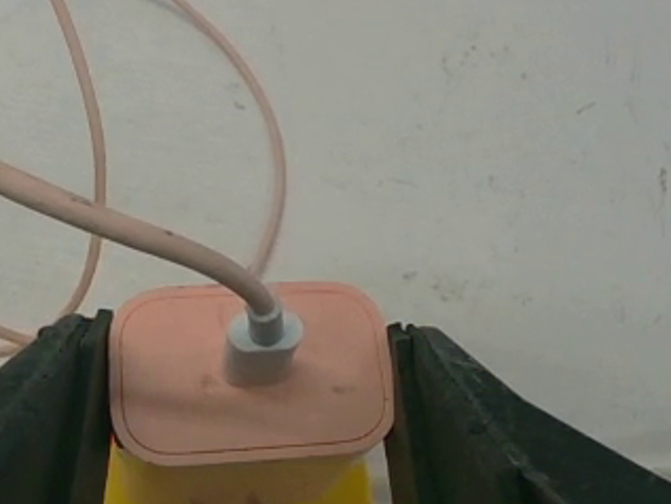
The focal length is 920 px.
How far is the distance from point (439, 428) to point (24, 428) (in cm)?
4.6

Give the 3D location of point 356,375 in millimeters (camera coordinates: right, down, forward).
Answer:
(3, 18, 137)

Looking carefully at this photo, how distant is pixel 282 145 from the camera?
1.050 ft

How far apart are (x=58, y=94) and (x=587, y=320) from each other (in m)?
0.196

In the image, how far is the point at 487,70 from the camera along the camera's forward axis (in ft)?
1.128

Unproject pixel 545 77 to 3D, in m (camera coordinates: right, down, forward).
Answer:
(0.077, -0.065, 0.345)

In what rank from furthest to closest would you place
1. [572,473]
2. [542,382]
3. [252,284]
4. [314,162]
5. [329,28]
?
[329,28], [314,162], [542,382], [252,284], [572,473]

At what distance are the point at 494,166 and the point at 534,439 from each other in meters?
0.238

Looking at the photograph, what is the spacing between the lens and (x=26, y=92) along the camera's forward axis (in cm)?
31.8

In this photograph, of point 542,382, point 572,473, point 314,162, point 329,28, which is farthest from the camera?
point 329,28

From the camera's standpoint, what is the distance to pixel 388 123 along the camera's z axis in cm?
32.9

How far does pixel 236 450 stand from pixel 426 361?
31 mm

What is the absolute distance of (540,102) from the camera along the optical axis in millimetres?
340

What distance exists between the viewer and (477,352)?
296 mm

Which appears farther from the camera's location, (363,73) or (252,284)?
(363,73)

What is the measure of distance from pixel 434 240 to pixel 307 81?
0.076m

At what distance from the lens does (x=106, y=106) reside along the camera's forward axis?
12.57 inches

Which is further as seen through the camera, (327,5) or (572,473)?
(327,5)

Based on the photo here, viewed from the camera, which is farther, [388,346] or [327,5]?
[327,5]

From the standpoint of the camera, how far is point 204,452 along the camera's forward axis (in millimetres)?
131

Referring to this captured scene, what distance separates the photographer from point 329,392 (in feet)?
0.446

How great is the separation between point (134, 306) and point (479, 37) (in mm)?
246

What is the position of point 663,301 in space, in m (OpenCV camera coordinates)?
(0.107, 0.016, 0.310)
